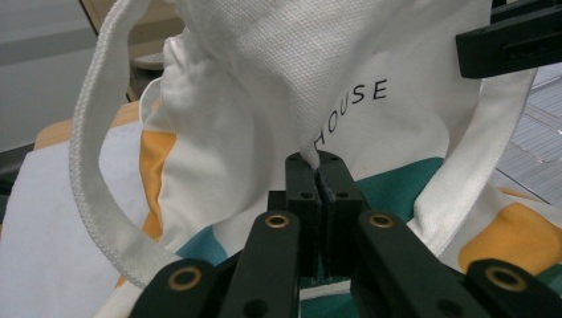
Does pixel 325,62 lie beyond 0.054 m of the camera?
Yes
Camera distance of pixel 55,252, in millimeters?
Depth: 251 mm.
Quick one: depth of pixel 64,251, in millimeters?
251 mm or so.
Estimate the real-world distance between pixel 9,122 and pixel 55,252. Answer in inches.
Roughly 52.2 in in a straight line.
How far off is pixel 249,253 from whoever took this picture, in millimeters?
Its depth is about 60 mm.
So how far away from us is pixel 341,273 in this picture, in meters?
I'd estimate 0.082 m.
